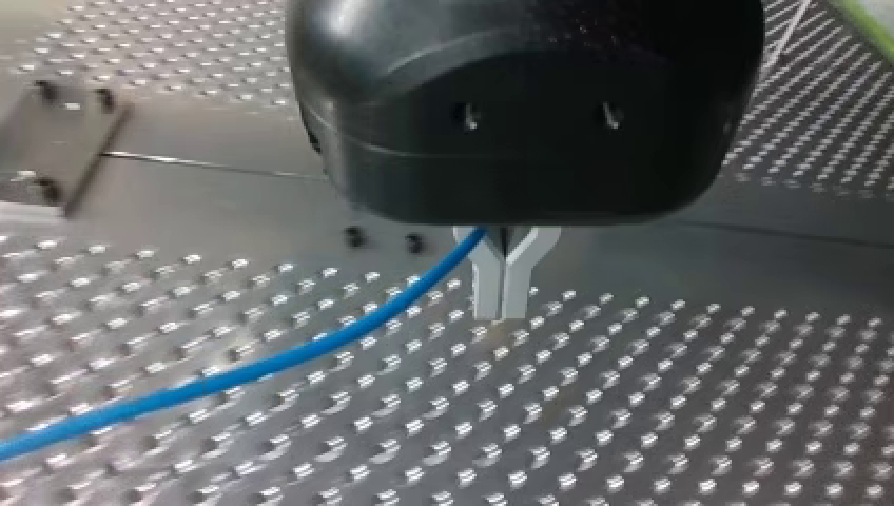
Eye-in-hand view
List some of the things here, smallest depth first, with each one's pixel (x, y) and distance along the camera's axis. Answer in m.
black bolt: [45, 188]; 0.288 m
black bolt: [355, 237]; 0.314 m
metal mounting plate: [51, 142]; 0.317 m
black bolt: [414, 243]; 0.319 m
black bolt: [47, 89]; 0.345 m
black bolt: [106, 98]; 0.347 m

